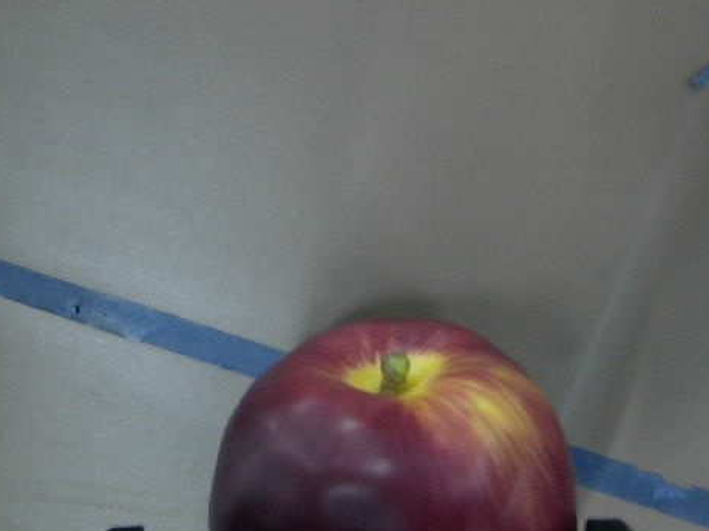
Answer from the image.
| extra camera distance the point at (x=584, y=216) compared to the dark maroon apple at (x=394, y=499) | 50 millimeters |
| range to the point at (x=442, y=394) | 145 millimeters |
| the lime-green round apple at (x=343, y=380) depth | no lime-green round apple in this image |
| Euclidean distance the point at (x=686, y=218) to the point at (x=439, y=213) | 60 millimeters |
